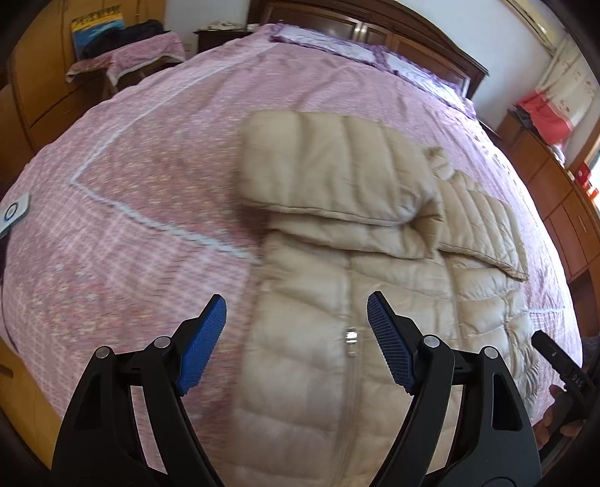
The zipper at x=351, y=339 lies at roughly 17.3 cm from the camera.
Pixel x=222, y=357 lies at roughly 14.8 cm from the camera.
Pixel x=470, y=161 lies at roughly 50.7 cm from the camera.
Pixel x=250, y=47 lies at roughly 77.7 cm from the camera.
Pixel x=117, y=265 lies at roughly 16.7 cm from the camera.
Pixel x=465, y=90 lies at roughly 124.9 cm from the camera.
